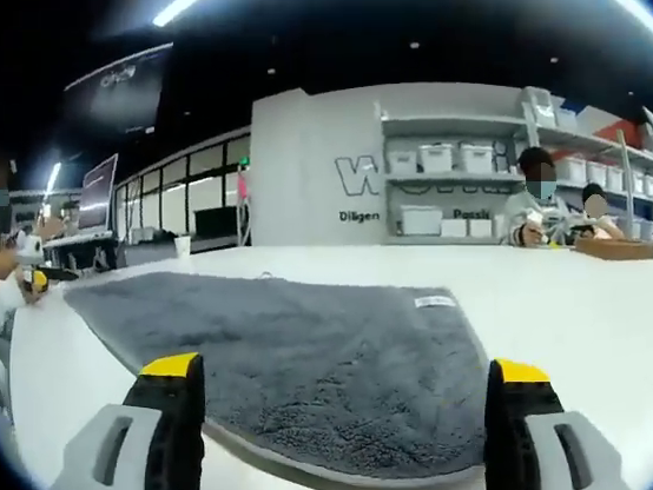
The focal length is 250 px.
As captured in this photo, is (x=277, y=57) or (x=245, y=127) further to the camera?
(x=245, y=127)

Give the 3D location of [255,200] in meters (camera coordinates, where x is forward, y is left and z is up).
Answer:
(3.080, 0.914, 0.565)

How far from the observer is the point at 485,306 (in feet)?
0.955

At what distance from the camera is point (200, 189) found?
4.223 m

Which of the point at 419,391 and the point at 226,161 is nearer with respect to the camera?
the point at 419,391

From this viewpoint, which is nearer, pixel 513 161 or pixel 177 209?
pixel 513 161

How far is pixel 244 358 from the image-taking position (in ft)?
0.655

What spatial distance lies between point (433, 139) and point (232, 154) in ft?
10.537

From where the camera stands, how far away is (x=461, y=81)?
7.413 ft

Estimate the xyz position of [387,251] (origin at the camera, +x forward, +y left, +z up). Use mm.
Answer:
(888, -220, -24)

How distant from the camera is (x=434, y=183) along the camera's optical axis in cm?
250.9

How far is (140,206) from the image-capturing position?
4877 mm

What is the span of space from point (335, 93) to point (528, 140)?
2.454m

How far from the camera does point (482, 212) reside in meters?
2.365

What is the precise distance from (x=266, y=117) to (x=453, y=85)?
2.418m

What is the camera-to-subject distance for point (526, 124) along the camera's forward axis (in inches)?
61.19

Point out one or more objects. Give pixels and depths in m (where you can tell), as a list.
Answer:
- small white label [434,300]: 0.315 m
- wooden tray [615,247]
- towel [301,356]: 0.205 m

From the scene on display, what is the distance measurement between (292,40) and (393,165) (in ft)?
5.422
